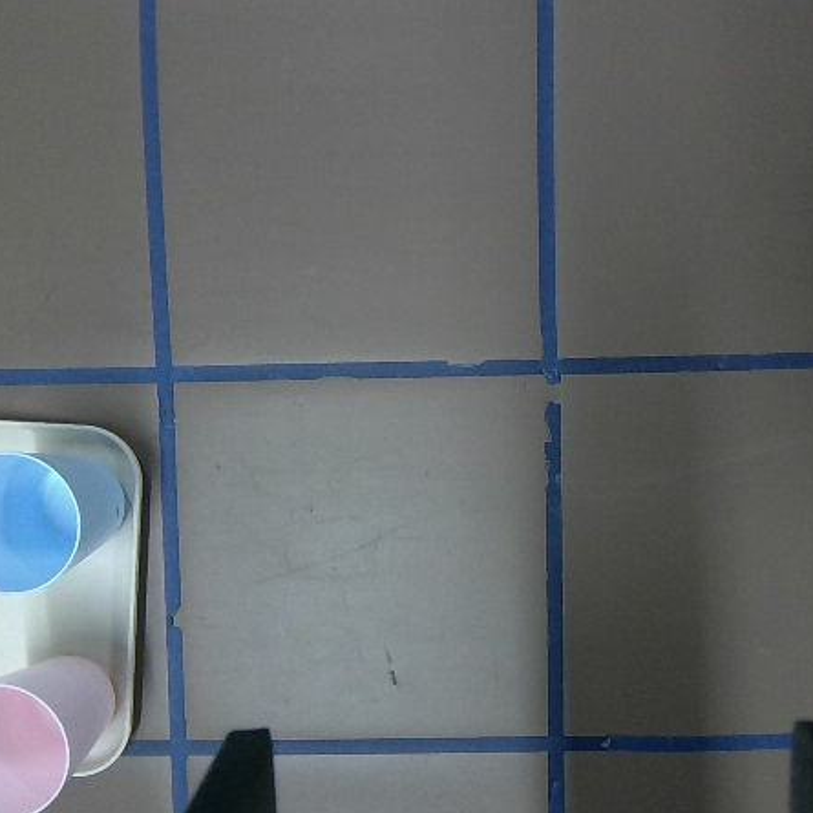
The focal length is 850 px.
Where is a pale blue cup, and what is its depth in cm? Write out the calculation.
Location: (21, 517)
Endpoints: (31, 455), (31, 591)
Span in pixels = 591 - 455 = 136 px
Real span: about 7.9 cm
Distance from the camera = focal length * real span / span in pixels = 850 * 7.9 / 136 = 49.4 cm
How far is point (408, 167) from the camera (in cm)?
51.6
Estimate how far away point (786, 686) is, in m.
0.54
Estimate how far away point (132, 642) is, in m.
0.53
